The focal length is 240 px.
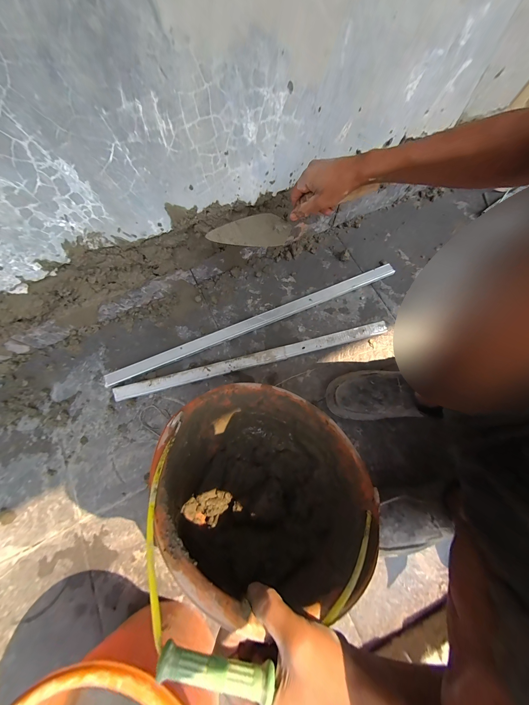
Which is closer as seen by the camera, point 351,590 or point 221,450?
point 351,590

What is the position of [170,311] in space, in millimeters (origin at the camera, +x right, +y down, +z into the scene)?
(-233, -102, 587)

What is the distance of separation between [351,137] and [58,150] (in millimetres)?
469

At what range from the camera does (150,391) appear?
1.705ft

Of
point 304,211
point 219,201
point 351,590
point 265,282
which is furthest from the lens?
point 265,282

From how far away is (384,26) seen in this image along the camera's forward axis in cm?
31.8

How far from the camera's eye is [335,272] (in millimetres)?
620

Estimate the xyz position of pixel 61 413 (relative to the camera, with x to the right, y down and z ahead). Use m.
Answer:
(-0.444, 0.134, 0.515)

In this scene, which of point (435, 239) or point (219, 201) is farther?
point (435, 239)

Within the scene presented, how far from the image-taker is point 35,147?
0.895ft

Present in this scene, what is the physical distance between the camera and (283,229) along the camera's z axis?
1.424ft

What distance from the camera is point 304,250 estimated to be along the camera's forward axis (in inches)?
24.92

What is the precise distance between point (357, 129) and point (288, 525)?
0.692 m

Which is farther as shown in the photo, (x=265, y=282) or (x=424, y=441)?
(x=265, y=282)

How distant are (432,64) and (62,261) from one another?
0.698 metres

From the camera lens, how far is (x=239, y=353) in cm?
55.8

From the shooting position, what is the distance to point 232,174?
401 millimetres

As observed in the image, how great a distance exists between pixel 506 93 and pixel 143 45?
2.414 ft

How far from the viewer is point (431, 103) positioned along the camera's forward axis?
0.450 meters

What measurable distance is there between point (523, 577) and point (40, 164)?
62.6 centimetres

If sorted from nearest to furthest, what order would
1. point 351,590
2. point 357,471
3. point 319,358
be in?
point 351,590
point 357,471
point 319,358

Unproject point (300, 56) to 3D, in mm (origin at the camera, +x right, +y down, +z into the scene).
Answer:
(47, -388, 308)

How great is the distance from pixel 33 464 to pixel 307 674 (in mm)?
602
